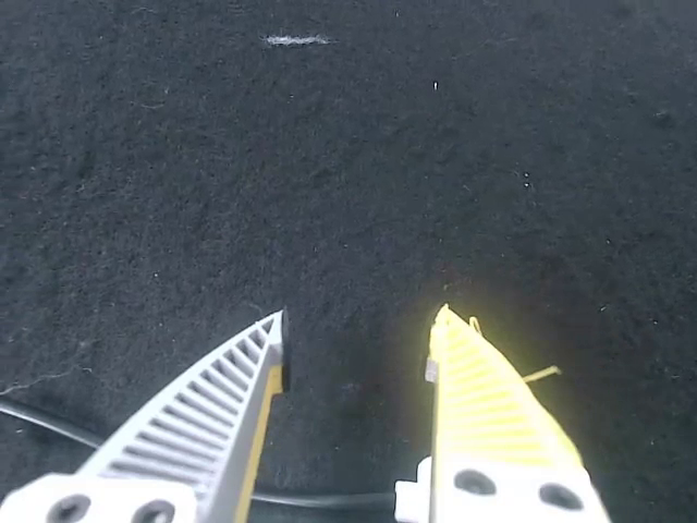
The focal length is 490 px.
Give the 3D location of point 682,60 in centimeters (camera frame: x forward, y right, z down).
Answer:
(28.3, 19.9, -11.0)

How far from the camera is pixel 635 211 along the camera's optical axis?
0.742 feet

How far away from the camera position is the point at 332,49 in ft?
0.91

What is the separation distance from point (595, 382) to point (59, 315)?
8.04 inches

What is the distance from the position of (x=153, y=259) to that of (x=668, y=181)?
23.8cm

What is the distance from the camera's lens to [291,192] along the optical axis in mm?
225

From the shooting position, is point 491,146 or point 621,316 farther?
point 491,146

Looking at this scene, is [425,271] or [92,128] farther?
[92,128]

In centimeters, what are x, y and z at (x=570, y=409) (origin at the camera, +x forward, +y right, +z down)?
(18.0, 8.4, 5.6)

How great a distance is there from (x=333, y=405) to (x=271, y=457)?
2.7cm

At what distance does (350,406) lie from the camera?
17.7cm

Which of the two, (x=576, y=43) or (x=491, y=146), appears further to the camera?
(x=576, y=43)

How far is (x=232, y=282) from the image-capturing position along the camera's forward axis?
0.20 m

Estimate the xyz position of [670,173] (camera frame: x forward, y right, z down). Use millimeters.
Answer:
(239, 160, -38)

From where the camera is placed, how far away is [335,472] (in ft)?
0.55

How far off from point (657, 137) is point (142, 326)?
0.848 feet

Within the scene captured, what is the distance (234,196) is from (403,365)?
105mm

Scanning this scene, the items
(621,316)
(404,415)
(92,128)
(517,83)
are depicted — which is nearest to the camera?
(404,415)

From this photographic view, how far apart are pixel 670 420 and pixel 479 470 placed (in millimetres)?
141

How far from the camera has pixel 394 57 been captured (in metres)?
0.28

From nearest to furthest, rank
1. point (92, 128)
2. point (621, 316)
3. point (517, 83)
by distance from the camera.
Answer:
point (621, 316), point (92, 128), point (517, 83)

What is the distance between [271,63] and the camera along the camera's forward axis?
10.61 inches

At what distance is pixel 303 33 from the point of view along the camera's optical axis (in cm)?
28.4
